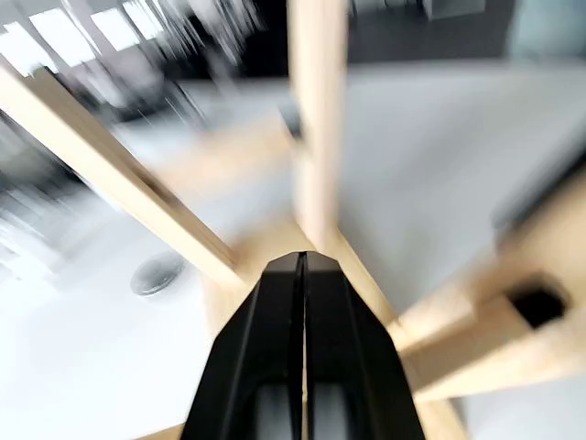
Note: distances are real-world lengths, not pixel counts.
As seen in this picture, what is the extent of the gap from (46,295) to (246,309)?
1.485ft

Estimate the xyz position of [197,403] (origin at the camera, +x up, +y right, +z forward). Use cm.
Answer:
(-3.1, -1.9, 5.2)

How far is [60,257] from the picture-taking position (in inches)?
15.28

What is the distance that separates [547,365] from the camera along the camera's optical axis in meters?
0.10

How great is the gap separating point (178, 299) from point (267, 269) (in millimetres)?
263

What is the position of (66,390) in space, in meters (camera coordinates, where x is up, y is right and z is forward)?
(-0.142, -0.222, 0.261)

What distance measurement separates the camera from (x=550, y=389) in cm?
17.6

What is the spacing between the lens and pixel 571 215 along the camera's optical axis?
0.274ft

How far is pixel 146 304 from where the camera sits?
1.028ft

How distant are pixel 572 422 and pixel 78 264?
509mm

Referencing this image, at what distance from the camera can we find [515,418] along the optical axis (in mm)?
170

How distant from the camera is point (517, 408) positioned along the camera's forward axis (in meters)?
0.17

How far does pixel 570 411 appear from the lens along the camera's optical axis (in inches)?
6.51

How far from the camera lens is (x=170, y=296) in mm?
312

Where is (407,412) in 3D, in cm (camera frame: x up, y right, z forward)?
(-3.1, 1.9, 4.9)
